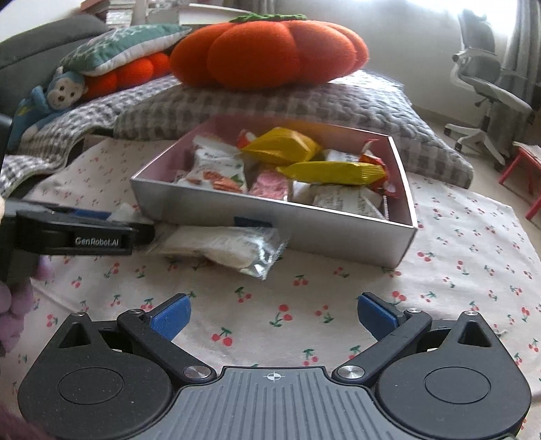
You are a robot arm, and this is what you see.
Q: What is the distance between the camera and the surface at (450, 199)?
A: 27.6 cm
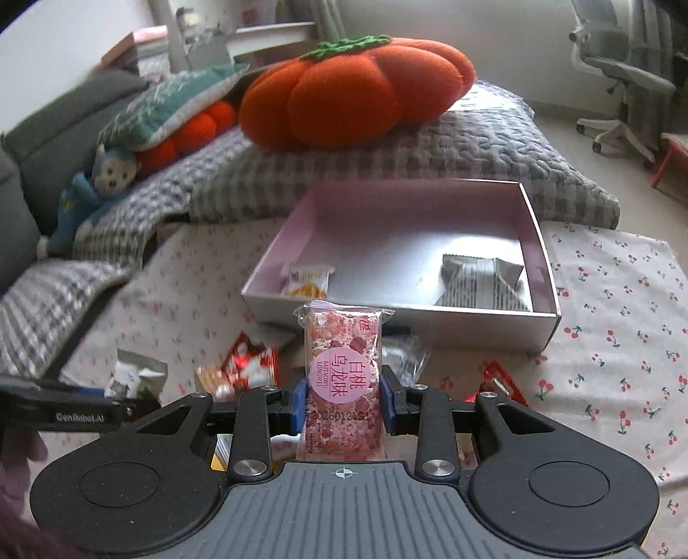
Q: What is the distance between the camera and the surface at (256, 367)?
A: 23.1 cm
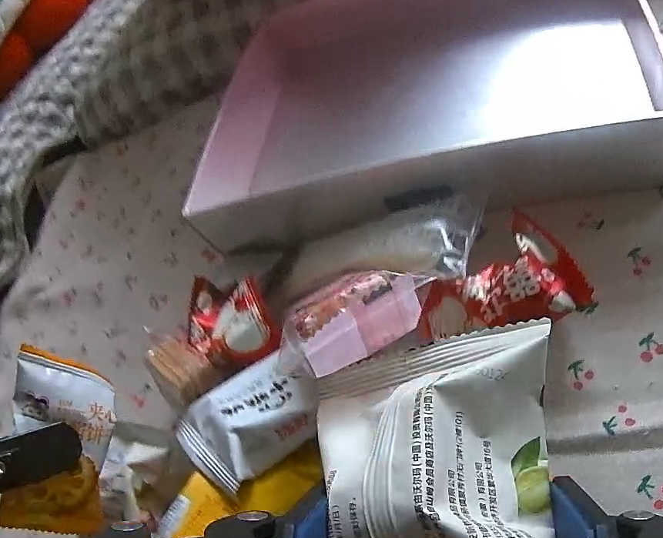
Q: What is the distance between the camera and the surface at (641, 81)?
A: 26.6 cm
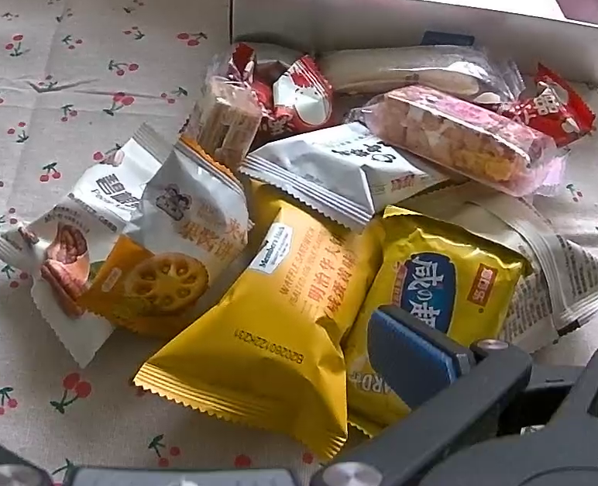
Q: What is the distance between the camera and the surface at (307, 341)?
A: 18.8 cm
